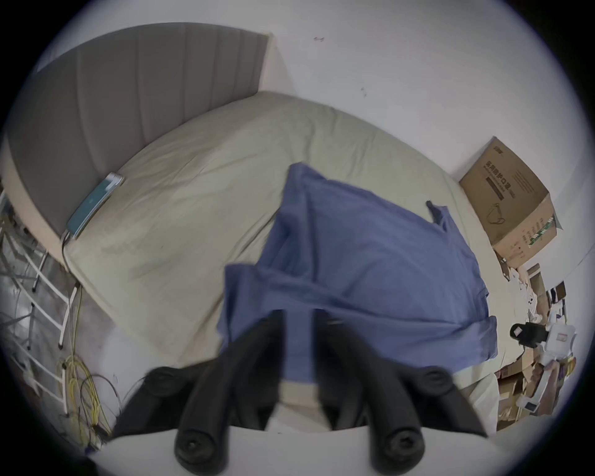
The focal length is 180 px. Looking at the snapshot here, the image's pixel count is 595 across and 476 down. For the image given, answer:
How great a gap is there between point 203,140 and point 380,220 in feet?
1.516

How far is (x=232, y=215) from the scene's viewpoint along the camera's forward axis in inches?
10.22

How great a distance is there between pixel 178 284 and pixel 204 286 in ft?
0.117

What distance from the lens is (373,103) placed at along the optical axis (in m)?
0.749

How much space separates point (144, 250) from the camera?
7.45 inches

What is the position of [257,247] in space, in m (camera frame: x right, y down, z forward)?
(-0.056, 0.012, 0.240)

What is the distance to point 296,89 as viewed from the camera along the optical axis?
781mm

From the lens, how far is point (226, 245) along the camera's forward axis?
23.0cm

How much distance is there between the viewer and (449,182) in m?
0.755

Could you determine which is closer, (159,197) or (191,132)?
(159,197)

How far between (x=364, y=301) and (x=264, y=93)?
1070mm

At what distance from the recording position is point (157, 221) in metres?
0.219

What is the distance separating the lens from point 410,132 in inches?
31.53

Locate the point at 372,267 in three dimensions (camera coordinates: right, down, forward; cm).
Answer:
(12.1, 4.6, 26.8)

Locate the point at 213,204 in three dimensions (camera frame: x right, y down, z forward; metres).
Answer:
(-0.137, -0.056, 0.263)

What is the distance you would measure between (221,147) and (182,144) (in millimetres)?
109

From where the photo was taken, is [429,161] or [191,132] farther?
[429,161]

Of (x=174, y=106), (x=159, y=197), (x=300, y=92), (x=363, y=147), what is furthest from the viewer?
(x=300, y=92)

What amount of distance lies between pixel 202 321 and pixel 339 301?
175 mm

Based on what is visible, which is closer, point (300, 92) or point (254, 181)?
point (254, 181)

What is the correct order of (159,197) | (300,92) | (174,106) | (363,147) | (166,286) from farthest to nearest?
(300,92) > (363,147) > (174,106) > (159,197) > (166,286)

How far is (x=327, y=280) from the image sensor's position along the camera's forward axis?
9.42 inches

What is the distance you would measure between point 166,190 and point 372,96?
106.7cm
